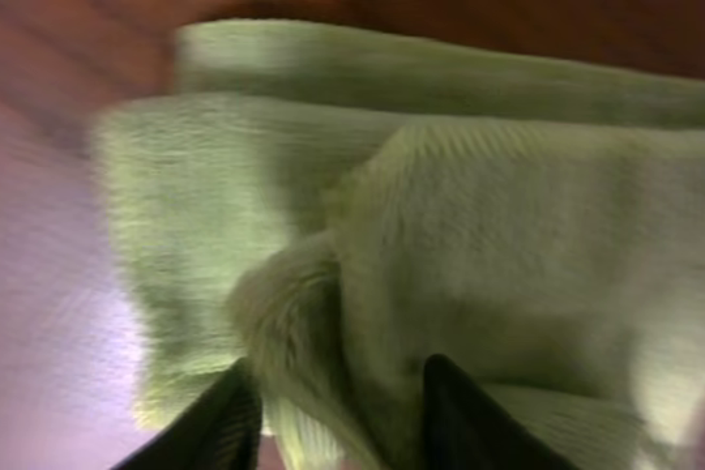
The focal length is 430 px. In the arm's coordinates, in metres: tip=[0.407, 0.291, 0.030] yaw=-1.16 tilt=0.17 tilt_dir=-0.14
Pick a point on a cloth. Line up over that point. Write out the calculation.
Cloth: at (565, 233)
Going straight down, the gripper lands at: (336, 388)
Gap right in the picture: about 0.062 m
Gap up in the picture: about 0.030 m
Picture right, in the arm's axes = (cos(yaw), sin(yaw)) = (cos(-1.16), sin(-1.16)) = (0.399, -0.917)
Picture up, in the arm's axes = (-sin(yaw), cos(yaw)) = (0.917, 0.399)
Move = gap right * picture right + gap up * picture up = 0.062 * (0.399, -0.917) + 0.030 * (0.917, 0.399) = (0.052, -0.045) m
New position = tip + move = (0.407, 0.291) + (0.052, -0.045) = (0.459, 0.246) m
Length of the move = sqrt(0.052^2 + (-0.045)^2) = 0.069 m
Lined up before the move (within 0.02 m)? 0.069 >= 0.02, so no
